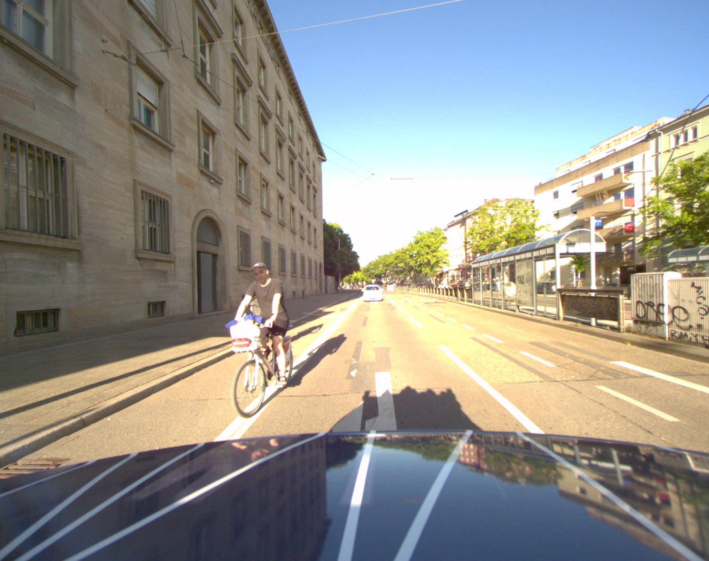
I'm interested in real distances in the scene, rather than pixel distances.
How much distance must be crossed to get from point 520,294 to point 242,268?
14.0 meters

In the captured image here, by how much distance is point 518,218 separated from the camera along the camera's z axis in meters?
38.1

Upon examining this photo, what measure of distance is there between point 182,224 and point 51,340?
5.86m

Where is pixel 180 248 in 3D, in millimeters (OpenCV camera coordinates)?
(-6630, -1186, 11486)

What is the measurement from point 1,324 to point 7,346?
0.45 m

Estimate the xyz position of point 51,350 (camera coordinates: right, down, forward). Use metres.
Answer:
(-6.91, 1.63, 6.99)

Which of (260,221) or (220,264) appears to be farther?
(260,221)

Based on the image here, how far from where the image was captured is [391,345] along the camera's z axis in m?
7.61

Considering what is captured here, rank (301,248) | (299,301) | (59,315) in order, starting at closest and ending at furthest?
(59,315)
(299,301)
(301,248)

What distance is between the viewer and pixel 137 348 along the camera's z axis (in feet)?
24.6

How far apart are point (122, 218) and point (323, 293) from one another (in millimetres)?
31099

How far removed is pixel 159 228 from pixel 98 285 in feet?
10.4

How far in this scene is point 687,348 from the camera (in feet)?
17.0

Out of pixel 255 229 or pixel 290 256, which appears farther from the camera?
pixel 290 256

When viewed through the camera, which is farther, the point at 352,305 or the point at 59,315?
the point at 352,305

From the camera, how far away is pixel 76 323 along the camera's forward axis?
7567 millimetres

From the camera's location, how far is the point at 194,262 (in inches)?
477

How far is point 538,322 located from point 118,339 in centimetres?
1318

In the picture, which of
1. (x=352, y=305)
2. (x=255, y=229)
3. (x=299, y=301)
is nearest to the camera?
(x=255, y=229)

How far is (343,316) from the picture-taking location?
15.0 m

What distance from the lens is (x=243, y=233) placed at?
54.7ft

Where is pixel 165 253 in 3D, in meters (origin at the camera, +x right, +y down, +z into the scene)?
(-6.68, -0.96, 10.69)

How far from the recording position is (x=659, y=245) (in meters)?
26.1
